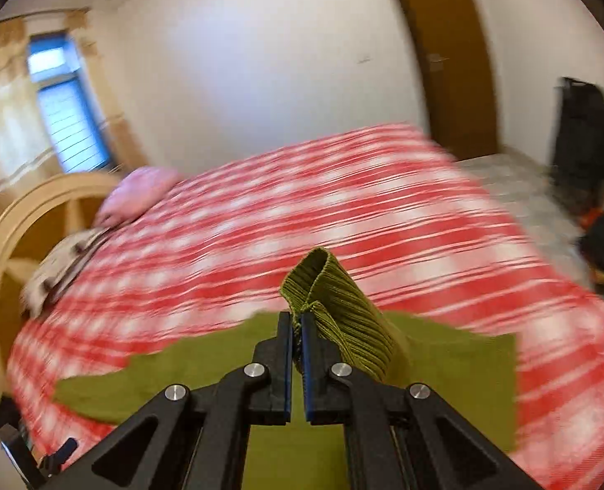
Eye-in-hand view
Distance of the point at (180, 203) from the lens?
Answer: I'd estimate 4 ft.
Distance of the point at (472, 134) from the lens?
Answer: I'd estimate 6 ft.
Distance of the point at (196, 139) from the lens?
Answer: I'd estimate 7 ft.
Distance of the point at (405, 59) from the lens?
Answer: I'd estimate 5 ft.
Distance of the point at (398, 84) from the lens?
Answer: I'd estimate 6 ft.
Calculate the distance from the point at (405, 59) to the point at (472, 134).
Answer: About 3 ft apart.
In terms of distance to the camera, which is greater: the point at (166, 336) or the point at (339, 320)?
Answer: The point at (166, 336).
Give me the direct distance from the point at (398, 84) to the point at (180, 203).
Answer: Around 6 ft.
